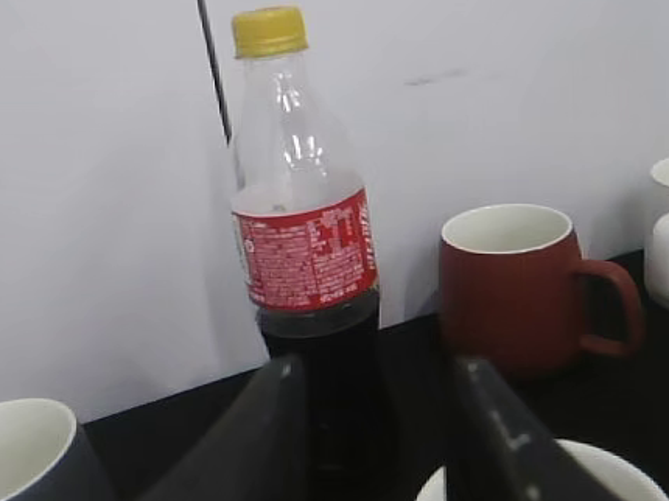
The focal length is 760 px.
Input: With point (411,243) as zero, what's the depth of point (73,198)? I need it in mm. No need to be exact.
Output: -80 millimeters
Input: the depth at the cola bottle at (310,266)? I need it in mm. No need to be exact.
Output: 318 millimeters
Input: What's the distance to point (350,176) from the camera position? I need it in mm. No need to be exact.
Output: 327 millimeters
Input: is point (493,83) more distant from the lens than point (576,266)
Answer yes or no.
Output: yes
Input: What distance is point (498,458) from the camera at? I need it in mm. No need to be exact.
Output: 93 millimeters
